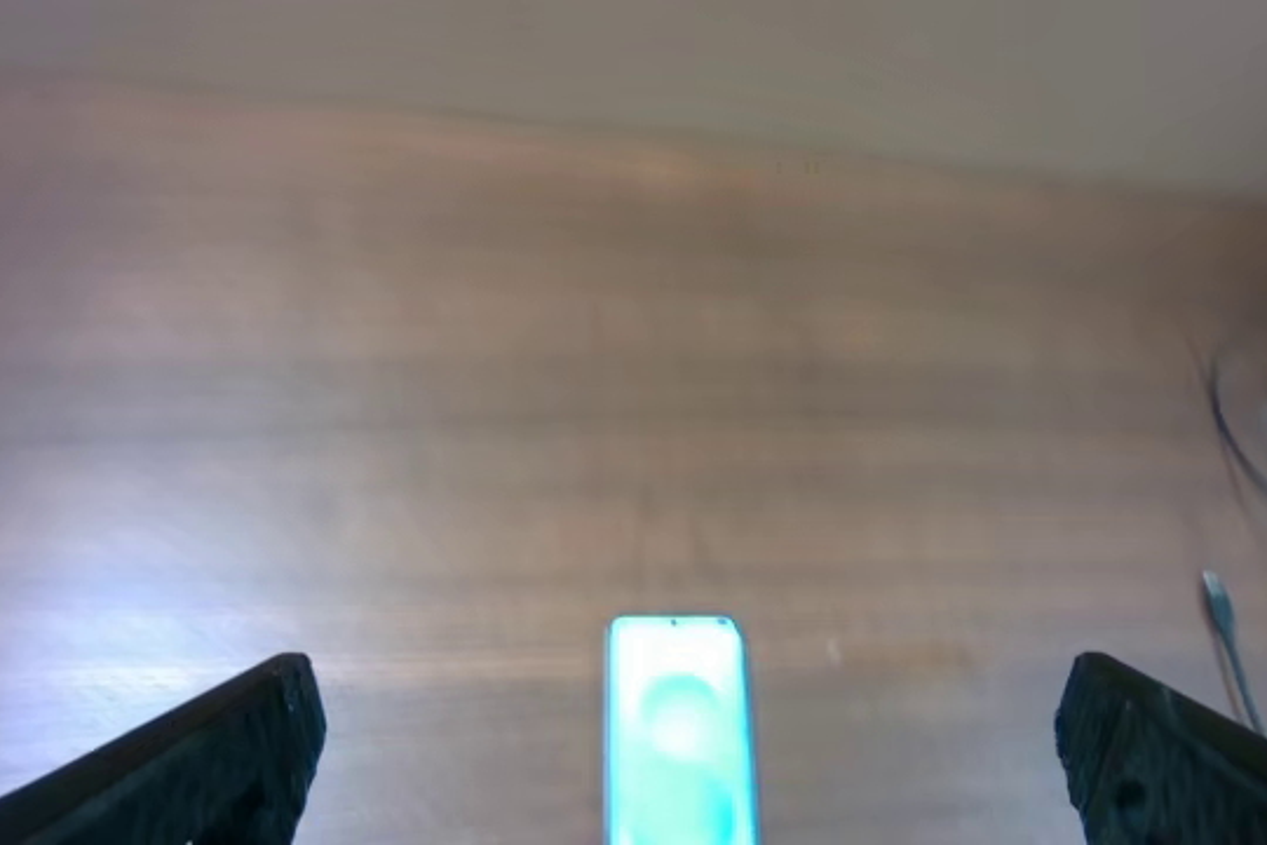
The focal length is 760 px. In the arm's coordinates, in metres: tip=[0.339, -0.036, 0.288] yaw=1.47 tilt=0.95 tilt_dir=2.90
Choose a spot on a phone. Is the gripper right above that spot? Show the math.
Phone: at (681, 773)
Going straight down, the gripper lands at: (566, 787)
Error right in the picture ~ 0.055 m
Error up in the picture ~ 0.007 m
Picture right, in the arm's axes = (cos(yaw), sin(yaw)) = (cos(1.47), sin(1.47)) = (0.101, 0.995)
Picture up, in the arm's axes = (-sin(yaw), cos(yaw)) = (-0.995, 0.101)
Move = error right * picture right + error up * picture up = 0.055 * (0.101, 0.995) + 0.007 * (-0.995, 0.101) = (-0.001, 0.055) m
Target = tip + move = (0.339, -0.036) + (-0.001, 0.055) = (0.338, 0.019) m
Length of the move = sqrt((-0.001)**2 + 0.055**2) = 0.055 m
Lined up (within 0.02 m)? 0.055 >= 0.02, so no
